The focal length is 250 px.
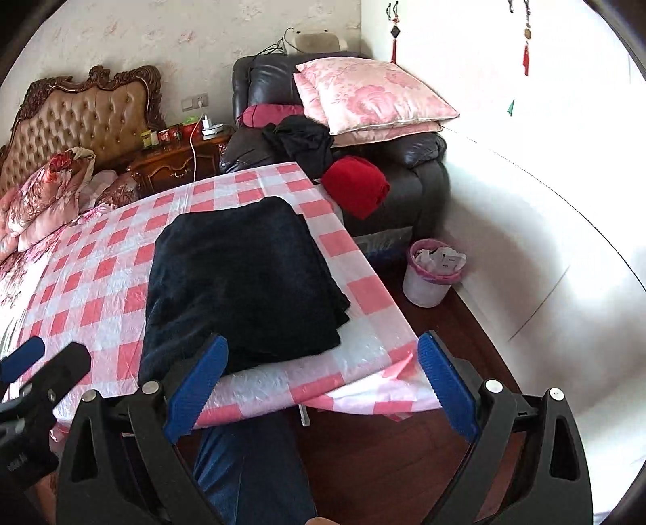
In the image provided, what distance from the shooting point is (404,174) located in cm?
89.4

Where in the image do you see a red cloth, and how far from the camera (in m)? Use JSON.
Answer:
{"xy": [355, 186], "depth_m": 0.756}

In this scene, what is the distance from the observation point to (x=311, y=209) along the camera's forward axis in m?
0.474

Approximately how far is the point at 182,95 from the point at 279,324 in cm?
165.8

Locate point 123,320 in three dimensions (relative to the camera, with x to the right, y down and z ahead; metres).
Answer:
(-0.315, 0.080, 0.287)

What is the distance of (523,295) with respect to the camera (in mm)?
693

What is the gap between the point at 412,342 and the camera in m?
0.280

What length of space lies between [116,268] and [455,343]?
115.7 cm

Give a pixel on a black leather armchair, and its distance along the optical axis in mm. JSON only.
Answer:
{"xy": [424, 177], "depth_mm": 899}

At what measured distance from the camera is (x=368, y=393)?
0.966ft

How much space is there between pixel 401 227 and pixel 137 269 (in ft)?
3.023

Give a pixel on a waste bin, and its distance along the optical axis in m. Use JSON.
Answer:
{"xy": [432, 275], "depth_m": 0.889}

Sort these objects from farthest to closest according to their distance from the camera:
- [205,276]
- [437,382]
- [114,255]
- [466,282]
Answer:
[466,282] → [114,255] → [205,276] → [437,382]

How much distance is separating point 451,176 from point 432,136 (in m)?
0.188

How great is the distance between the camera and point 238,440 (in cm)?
26.1

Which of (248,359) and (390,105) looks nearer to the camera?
(248,359)

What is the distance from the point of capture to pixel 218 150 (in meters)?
1.072

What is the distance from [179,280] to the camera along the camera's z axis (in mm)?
294

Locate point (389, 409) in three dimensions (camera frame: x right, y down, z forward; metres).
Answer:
(0.089, 0.199, 0.306)

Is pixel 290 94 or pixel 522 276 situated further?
pixel 290 94
